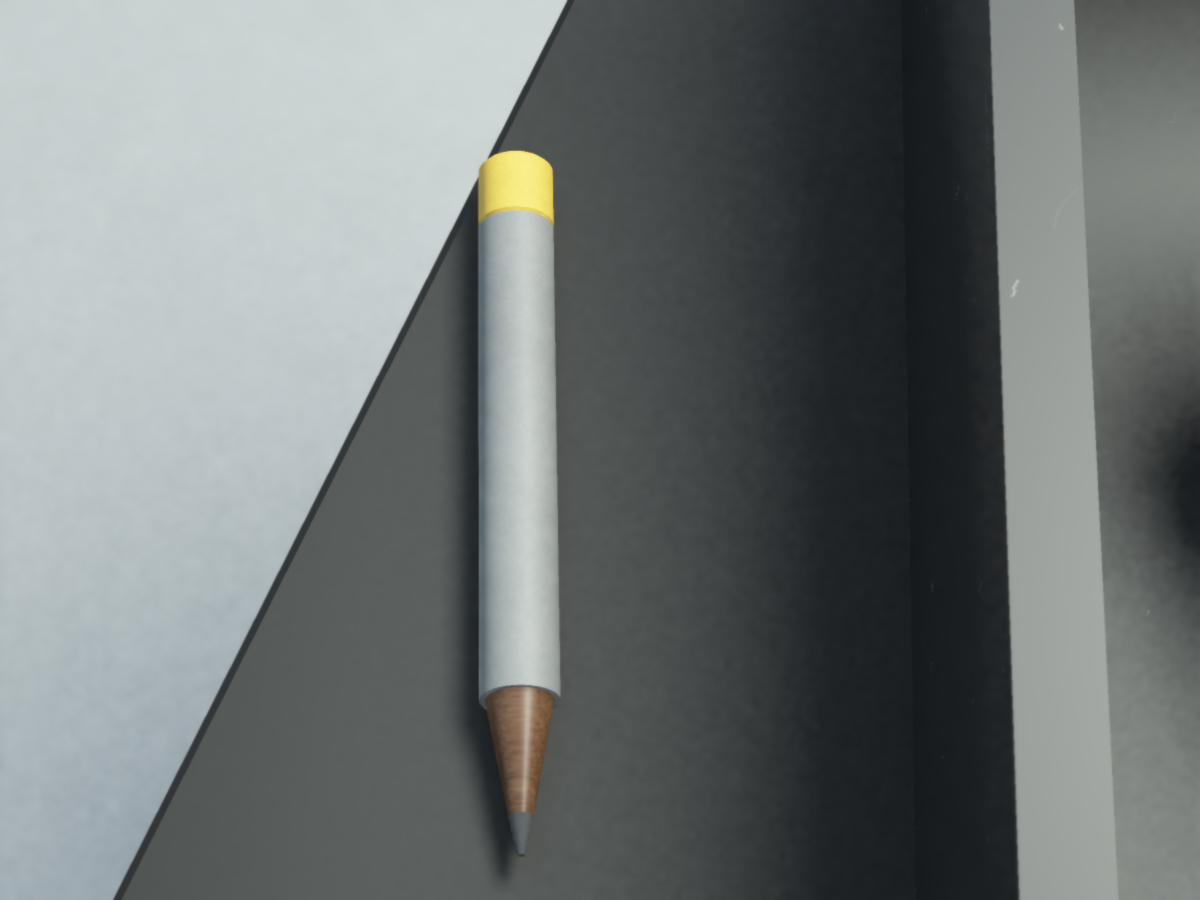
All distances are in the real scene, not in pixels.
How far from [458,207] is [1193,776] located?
941mm

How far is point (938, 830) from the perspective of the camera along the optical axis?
514mm

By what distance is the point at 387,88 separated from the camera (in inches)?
58.67

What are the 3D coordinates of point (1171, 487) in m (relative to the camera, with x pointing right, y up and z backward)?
(0.111, -0.007, -0.580)

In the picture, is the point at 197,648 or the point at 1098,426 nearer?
the point at 1098,426

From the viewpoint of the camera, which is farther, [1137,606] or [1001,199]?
[1137,606]

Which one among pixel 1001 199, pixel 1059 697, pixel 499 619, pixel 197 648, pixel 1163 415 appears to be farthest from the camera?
pixel 197 648

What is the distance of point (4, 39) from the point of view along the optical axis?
59.01 inches

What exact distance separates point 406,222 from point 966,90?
0.953 meters

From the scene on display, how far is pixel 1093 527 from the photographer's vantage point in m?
0.446

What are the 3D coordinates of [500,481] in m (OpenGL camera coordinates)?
(-0.019, -0.006, -0.565)

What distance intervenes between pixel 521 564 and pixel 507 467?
0.068 ft

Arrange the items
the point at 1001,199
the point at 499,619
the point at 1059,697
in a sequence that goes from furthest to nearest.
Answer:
the point at 499,619
the point at 1001,199
the point at 1059,697

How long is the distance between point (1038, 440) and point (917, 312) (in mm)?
130

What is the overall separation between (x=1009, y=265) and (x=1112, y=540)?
0.123 m

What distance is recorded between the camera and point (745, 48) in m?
0.629

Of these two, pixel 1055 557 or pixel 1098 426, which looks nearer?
pixel 1055 557

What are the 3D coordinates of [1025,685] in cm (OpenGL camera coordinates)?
(6.2, -3.4, -43.4)

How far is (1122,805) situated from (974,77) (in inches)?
5.51

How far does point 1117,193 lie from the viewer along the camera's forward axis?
611mm

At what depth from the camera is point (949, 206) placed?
0.534 metres

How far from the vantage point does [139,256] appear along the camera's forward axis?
144.2 cm

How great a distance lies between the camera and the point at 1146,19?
631mm
